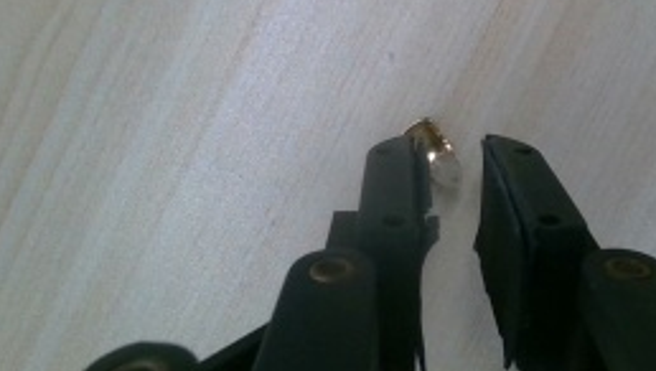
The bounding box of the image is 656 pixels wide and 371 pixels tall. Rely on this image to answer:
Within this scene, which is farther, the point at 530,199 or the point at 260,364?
the point at 530,199

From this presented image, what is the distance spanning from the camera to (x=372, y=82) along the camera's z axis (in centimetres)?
12.2

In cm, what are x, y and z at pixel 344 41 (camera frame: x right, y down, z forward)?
(0.4, -3.2, 12.1)

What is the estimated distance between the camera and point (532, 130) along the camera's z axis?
119 millimetres

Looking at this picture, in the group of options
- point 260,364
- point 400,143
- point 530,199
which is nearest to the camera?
point 260,364

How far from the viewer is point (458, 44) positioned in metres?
0.119

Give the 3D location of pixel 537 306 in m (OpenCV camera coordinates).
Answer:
(0.029, 0.017, 0.074)

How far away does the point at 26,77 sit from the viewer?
0.128 m

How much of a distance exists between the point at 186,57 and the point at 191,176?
0.087 ft

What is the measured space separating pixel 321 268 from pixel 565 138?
75mm

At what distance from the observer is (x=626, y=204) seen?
11.8cm

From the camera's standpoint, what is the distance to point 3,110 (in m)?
0.129

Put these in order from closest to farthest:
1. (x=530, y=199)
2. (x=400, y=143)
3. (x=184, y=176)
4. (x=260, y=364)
1. (x=260, y=364)
2. (x=530, y=199)
3. (x=400, y=143)
4. (x=184, y=176)

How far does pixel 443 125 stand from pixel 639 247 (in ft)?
0.173

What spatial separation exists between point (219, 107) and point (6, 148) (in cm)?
4.8

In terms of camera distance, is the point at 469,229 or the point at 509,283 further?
the point at 469,229

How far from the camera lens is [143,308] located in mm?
131

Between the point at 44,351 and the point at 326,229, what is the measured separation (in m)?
0.069

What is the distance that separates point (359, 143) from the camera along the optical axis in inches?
4.85

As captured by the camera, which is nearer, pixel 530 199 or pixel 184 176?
pixel 530 199

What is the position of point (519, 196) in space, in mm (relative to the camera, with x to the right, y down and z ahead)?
(29, 2, 80)

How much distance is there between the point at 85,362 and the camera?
0.133m

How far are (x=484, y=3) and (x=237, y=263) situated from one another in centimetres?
8.0
